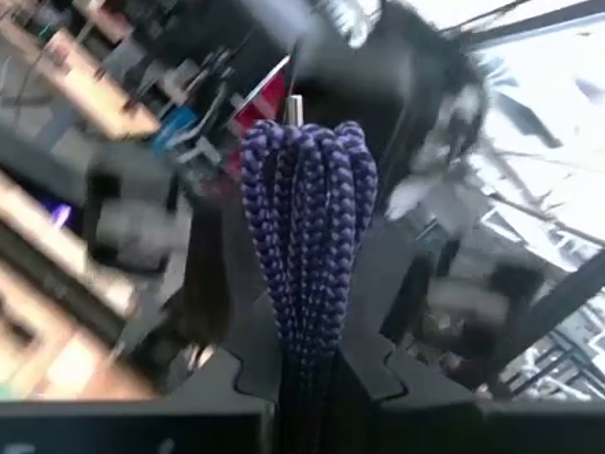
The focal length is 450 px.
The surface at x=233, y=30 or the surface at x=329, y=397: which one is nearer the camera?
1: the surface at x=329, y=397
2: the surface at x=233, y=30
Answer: 1: the surface at x=329, y=397
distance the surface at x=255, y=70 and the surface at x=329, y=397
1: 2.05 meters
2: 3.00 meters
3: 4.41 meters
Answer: 3: 4.41 meters
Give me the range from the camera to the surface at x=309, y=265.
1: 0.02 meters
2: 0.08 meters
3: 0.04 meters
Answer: 2: 0.08 meters
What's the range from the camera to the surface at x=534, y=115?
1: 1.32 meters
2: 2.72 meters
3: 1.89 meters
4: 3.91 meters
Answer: 4: 3.91 meters
